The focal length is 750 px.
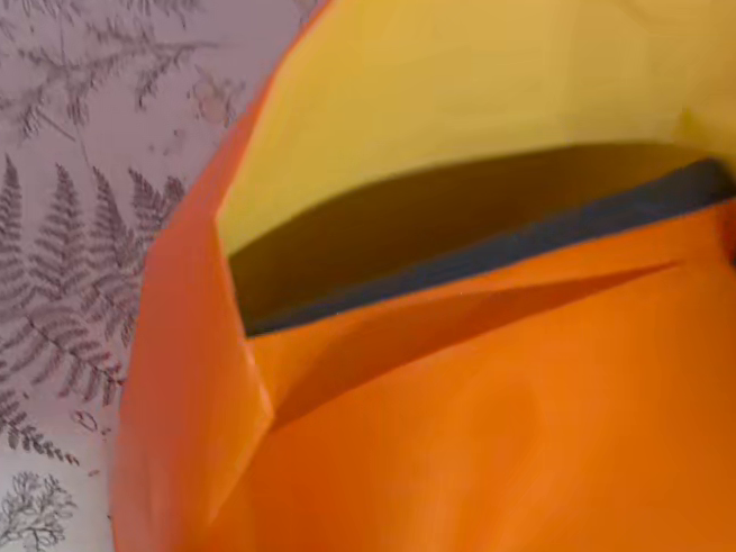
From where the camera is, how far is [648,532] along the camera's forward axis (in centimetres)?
13.3

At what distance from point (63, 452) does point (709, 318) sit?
0.170 meters

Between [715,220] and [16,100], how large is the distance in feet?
0.665

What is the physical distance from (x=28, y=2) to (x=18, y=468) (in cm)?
15.3

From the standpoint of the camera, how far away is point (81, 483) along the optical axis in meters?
0.218

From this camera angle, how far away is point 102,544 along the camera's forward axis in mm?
216

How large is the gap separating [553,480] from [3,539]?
161 millimetres

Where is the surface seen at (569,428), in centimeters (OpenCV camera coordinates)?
(3.0, 2.4, 13.5)

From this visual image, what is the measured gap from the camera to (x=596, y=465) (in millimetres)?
135

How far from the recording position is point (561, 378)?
5.41 inches

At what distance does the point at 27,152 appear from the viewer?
0.237 metres

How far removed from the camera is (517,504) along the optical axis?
127 mm

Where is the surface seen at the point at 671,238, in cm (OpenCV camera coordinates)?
(4.9, -0.5, 15.1)

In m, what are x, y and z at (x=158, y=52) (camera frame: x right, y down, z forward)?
(-0.077, -0.076, 0.266)

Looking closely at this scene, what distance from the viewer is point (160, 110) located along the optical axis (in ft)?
0.855

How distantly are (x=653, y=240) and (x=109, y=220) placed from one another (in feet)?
0.537

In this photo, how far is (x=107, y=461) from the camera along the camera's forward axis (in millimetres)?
223
